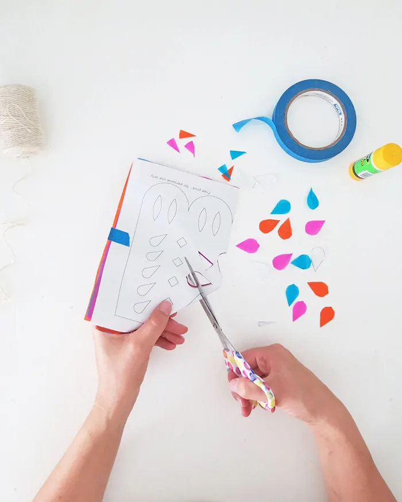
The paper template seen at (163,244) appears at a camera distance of 28 in.
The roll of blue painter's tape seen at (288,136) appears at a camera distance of 29 in.
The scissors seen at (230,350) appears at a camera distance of 27 in.
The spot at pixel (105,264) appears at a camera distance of 28 in.
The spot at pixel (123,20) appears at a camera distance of 29 in.
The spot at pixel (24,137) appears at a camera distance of 28 in.
